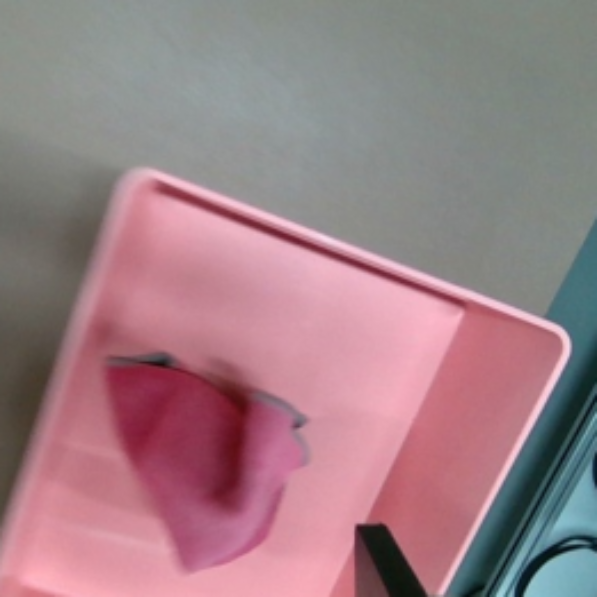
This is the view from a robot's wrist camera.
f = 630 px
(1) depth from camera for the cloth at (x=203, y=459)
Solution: around 372mm
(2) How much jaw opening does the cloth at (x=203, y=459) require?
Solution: around 106mm
